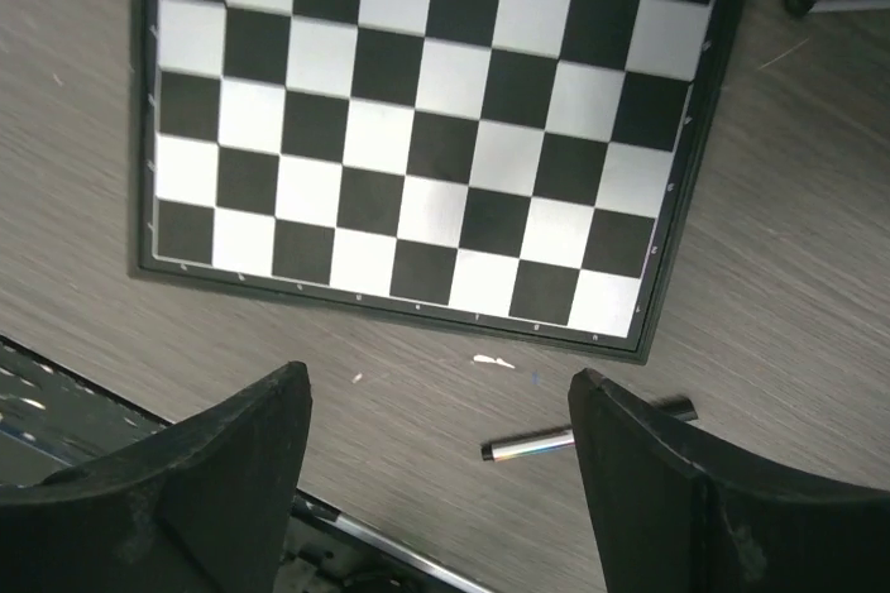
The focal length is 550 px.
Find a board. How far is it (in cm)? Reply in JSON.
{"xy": [421, 158], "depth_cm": 30.4}
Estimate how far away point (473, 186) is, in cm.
30.7
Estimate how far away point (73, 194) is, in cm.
33.7
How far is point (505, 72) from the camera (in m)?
0.29
